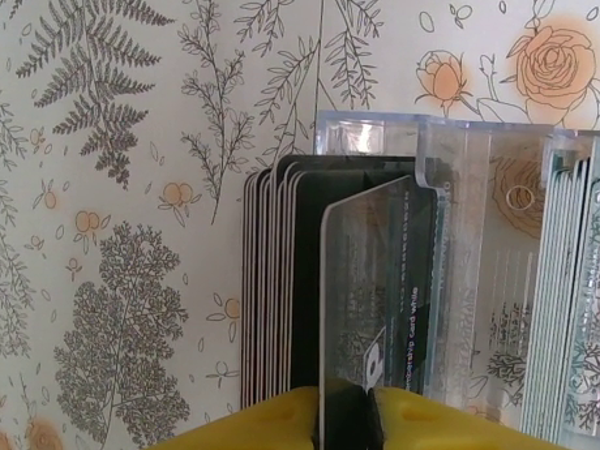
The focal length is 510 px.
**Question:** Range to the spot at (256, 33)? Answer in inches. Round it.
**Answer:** 9

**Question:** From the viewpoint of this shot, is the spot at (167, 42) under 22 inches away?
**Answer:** yes

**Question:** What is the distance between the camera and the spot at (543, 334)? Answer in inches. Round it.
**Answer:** 4

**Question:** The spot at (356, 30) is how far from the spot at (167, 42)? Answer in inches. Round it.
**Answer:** 4

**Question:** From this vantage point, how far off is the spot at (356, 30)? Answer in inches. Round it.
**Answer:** 8

